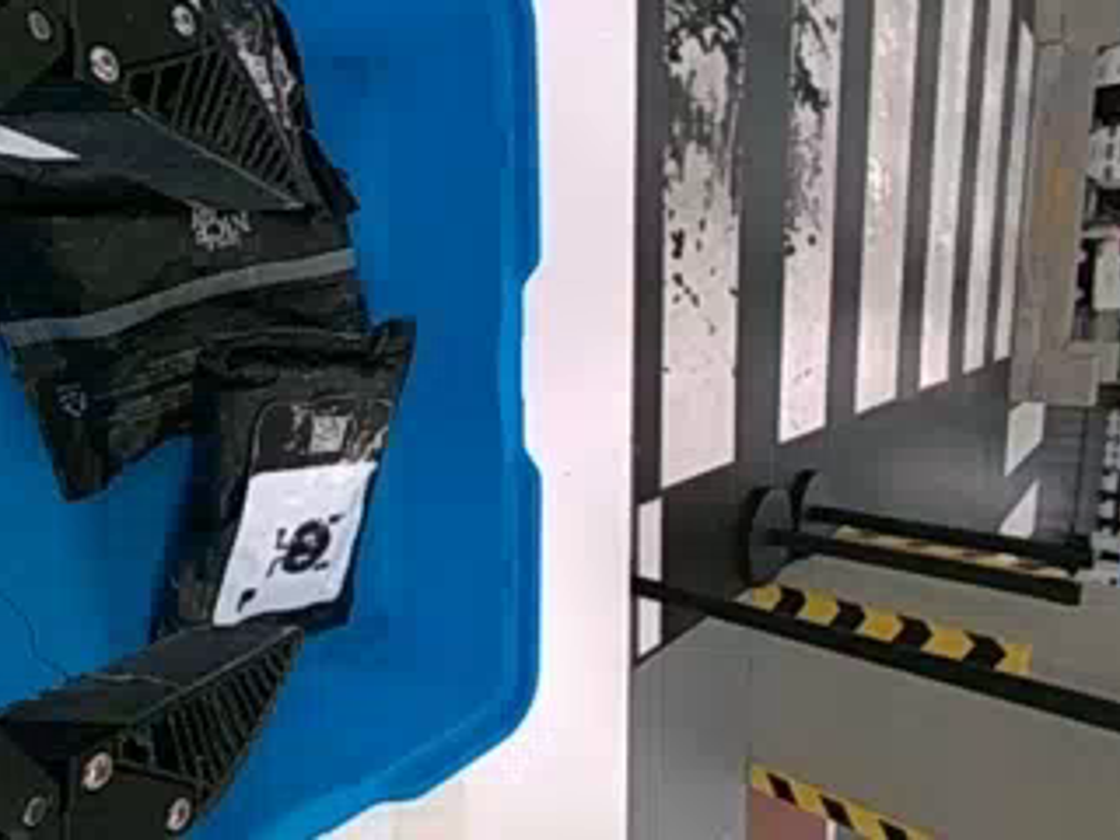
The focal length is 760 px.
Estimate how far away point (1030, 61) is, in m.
5.099
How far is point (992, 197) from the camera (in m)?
4.627
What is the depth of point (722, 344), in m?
2.175
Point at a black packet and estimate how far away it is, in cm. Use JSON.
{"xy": [295, 386], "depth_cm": 25.2}
